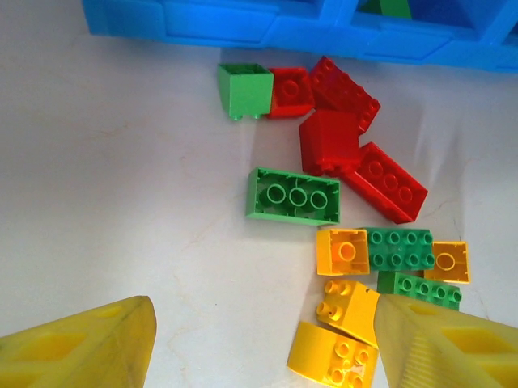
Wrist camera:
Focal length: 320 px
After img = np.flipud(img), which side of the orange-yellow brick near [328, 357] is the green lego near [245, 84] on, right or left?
left
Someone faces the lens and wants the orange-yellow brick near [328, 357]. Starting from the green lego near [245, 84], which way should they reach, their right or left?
left
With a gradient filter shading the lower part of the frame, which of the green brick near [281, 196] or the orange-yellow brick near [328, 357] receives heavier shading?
the orange-yellow brick
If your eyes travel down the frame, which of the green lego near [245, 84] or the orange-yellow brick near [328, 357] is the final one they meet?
the orange-yellow brick
